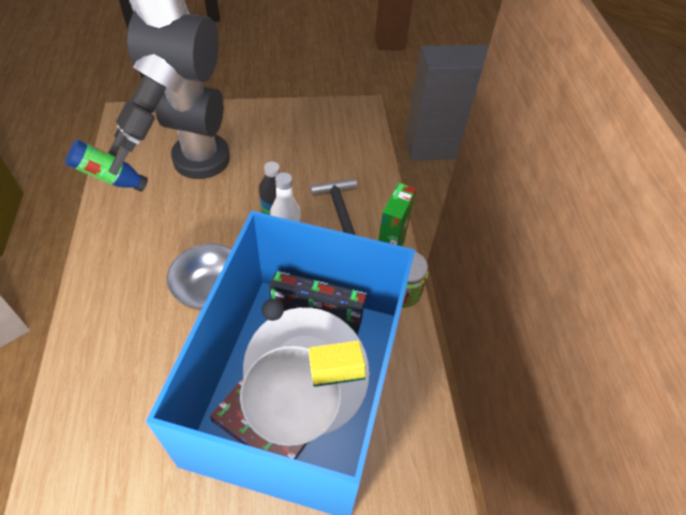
depth to the bowl located at 287,398	92.4 centimetres
viewer distance to the spot at 321,131	143.8 centimetres
lens-to-box located at 397,216 distance	104.2 centimetres
